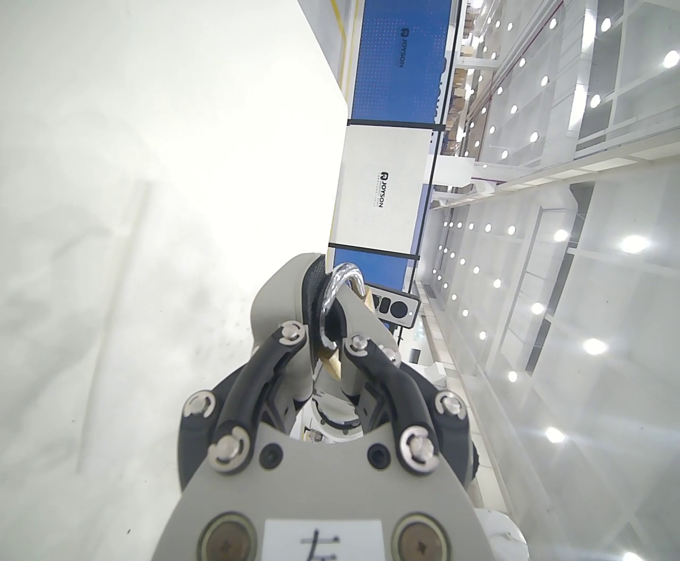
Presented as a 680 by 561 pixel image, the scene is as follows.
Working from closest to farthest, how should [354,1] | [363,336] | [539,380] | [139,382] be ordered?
[363,336], [139,382], [354,1], [539,380]

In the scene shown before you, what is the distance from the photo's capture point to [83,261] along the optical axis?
0.13 meters

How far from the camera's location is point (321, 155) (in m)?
0.47

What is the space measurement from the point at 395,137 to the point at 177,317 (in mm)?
2877

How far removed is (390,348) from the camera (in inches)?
3.89

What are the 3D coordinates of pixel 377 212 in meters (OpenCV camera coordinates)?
(0.522, -0.755, 2.789)

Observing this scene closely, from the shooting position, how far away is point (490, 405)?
15.058 ft

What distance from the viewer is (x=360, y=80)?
241.7 cm

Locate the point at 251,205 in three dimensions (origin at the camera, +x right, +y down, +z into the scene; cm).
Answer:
(-8.7, -8.5, 28.3)

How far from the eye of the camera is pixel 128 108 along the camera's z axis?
13.5 centimetres

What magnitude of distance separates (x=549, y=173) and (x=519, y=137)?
4.766 feet

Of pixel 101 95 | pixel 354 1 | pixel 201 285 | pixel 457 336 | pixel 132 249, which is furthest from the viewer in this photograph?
pixel 457 336

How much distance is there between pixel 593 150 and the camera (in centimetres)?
303.5

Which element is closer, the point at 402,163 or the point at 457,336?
the point at 402,163

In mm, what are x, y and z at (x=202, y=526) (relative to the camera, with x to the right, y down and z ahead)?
(-26, 50, 48)

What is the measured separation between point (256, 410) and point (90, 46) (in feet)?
0.59

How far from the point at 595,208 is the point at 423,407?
4913 mm

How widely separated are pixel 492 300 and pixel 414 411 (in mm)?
6066

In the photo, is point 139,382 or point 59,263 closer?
point 59,263

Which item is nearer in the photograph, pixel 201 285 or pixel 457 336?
pixel 201 285

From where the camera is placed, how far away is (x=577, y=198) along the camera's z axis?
3.54m

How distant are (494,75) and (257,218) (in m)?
7.35

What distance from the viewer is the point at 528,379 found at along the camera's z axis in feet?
12.96
